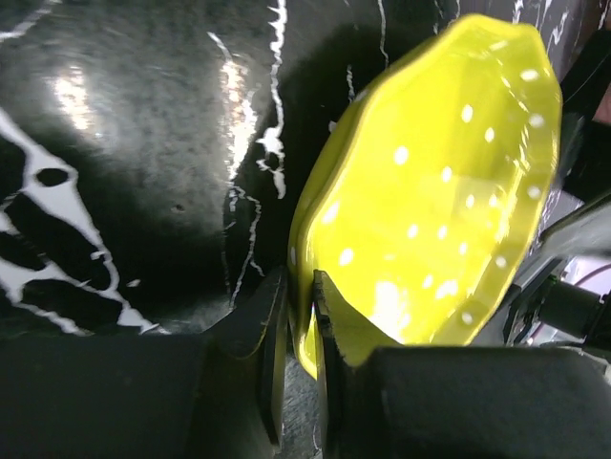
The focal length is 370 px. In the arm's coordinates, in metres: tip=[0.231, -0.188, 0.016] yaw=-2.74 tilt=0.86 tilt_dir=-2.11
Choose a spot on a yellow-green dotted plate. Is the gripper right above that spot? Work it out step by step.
Yellow-green dotted plate: at (421, 205)
Going straight down, the gripper lands at: (286, 272)
Offset right in the image ≈ 0.076 m
Offset up in the image ≈ 0.016 m
Image right, in the arm's axes = (cos(yaw), sin(yaw)) = (cos(-2.74), sin(-2.74)) = (-0.920, -0.391)
Image up, in the arm's axes = (-sin(yaw), cos(yaw)) = (0.391, -0.920)
Move = offset right × image right + offset up × image up = 0.076 × (-0.920, -0.391) + 0.016 × (0.391, -0.920) = (-0.064, -0.044) m
New position = tip + move = (0.231, -0.188) + (-0.064, -0.044) = (0.167, -0.232) m
Distance to move = √((-0.064)² + (-0.044)²) = 0.078 m
Lined up (within 0.02 m)? 0.078 ≥ 0.02, so no
